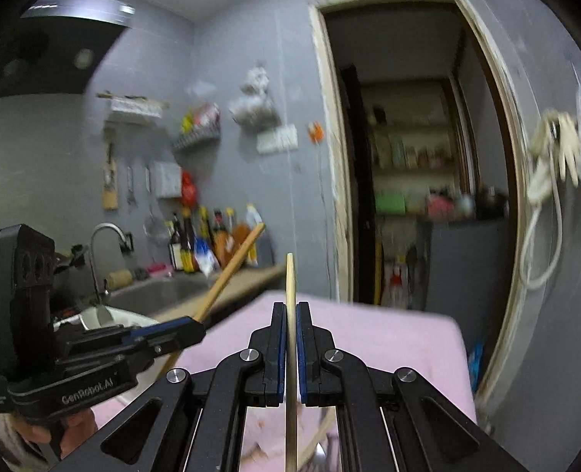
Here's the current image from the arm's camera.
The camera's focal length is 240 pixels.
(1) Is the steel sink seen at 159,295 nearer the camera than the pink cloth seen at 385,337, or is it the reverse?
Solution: The pink cloth is nearer.
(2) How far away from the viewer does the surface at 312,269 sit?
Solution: Looks like 0.889 m.
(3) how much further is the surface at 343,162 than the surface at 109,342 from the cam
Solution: The surface at 343,162 is farther by 0.683 m.
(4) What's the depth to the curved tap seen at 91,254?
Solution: The curved tap seen at 91,254 sits about 0.571 m away.
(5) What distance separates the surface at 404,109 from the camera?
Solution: Its depth is about 1.701 m.
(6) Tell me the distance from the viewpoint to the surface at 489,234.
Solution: Estimated at 0.841 m.
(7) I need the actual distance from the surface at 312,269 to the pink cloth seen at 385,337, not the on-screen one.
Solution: ~0.528 m
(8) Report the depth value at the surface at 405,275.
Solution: Estimated at 1.611 m.
